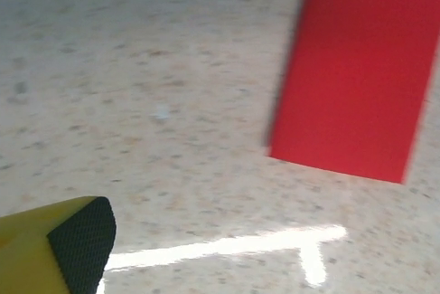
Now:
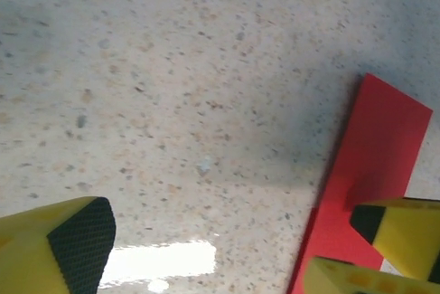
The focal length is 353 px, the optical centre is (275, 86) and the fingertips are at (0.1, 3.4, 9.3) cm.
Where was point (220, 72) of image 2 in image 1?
[152, 18]
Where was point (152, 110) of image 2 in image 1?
[88, 68]
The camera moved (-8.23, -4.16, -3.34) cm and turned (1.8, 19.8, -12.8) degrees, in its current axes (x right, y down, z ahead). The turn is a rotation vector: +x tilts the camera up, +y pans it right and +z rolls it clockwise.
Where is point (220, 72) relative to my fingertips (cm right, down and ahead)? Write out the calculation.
In image 1: (152, 18)
Lens distortion: small
With the camera's turn undone = (152, 18) rotated by (-1.8, -19.8, 12.8) degrees = (15, -29)
Shift in x = 15 − 220 = -205 px
Pixels from centre = 15 − 275 = -260 px
Depth = (focal length × move right − pixels from centre × move ahead) ÷ shift = (353 × (-8.23) − (-260) × (-3.34)) ÷ (-205) = (-2905.19 − 868.4) ÷ (-205) = -3773.59 ÷ (-205) = 18.4 cm
Right of the camera = (x − centre x) × depth ÷ focal length = (220 − 275) × 18.4 ÷ 353 = -2.9 cm
Down from the camera = (y − centre y) × depth ÷ focal length = (72 − 86) × 18.4 ÷ 353 = -0.7 cm
From the fingertips = (right, down, depth) − fingertips = (-2.9, -0.7, 18.4) − (0.1, 3.4, 9.3) = (-3.0, -4.1, 9.1) cm
Would the fingertips close on that exact spot? no
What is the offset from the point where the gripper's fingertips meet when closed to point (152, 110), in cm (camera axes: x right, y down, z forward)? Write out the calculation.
In image 1: (88, 68)
Lens distortion: small
With the camera's turn undone = (88, 68) rotated by (-1.8, -19.8, 12.8) degrees = (-99, 6)
Shift in x = -99 − 152 = -251 px
Pixels from centre = -99 − 275 = -374 px
Depth = (focal length × move right − pixels from centre × move ahead) ÷ shift = (353 × (-8.23) − (-374) × (-3.34)) ÷ (-251) = (-2905.19 − 1249.16) ÷ (-251) = -4154.35 ÷ (-251) = 16.6 cm
Right of the camera = (x − centre x) × depth ÷ focal length = (152 − 275) × 16.6 ÷ 353 = -5.8 cm
Down from the camera = (y − centre y) × depth ÷ focal length = (110 − 86) × 16.6 ÷ 353 = 1.1 cm
From the fingertips = (right, down, depth) − fingertips = (-5.8, 1.1, 16.6) − (0.1, 3.4, 9.3) = (-5.9, -2.3, 7.3) cm
Would the fingertips close on that exact spot? no
